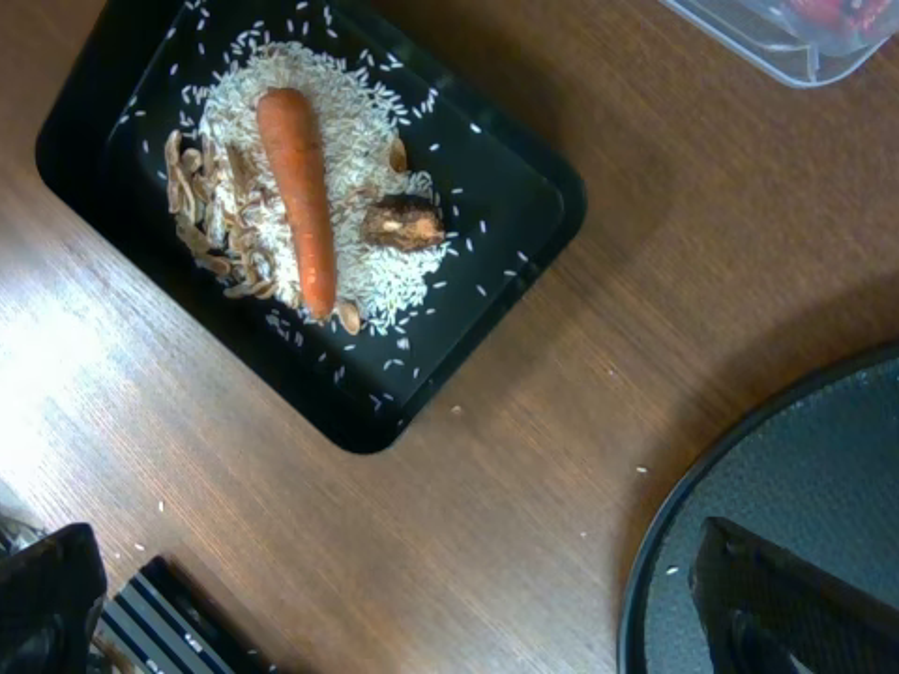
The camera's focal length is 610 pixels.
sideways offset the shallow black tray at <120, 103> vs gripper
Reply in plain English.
0.173 m left, more or less.

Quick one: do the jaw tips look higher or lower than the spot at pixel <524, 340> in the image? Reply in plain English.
In the image, the jaw tips appear lower than the spot at pixel <524, 340>.

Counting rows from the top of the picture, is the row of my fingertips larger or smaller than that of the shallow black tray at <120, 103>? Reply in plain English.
The row number is larger for the fingertips.

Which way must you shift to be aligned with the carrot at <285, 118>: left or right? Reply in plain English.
Looks like left.

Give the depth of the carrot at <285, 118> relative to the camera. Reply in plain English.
Maybe 0.318 m.

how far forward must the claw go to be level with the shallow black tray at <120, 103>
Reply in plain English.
Approximately 0.324 m.

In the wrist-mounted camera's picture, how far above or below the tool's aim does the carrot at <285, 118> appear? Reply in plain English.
Nudge it 0.036 m up.

